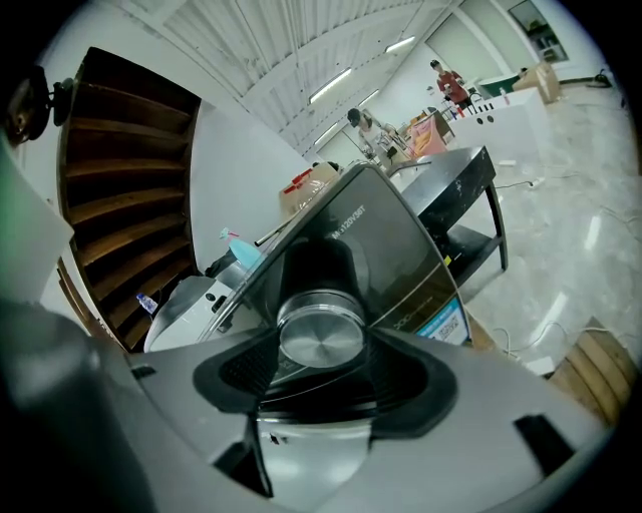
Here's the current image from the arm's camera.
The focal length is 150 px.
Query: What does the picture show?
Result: A fisheye view from a gripper with black fingers around a round silver knob on a dark panel, in a bright white room with a dark wooden shelf unit, a black table and two people in the background.
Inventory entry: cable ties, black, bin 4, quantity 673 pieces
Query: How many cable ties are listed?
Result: The entry lists 673 pieces.
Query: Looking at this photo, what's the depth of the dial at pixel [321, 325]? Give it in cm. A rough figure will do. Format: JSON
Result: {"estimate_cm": 9}
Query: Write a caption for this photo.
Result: A gripper reaches for a silver knob in a bright workspace.
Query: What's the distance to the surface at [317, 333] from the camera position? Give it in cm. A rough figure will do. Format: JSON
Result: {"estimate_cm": 9}
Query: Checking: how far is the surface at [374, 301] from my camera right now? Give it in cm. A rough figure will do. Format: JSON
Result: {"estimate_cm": 11}
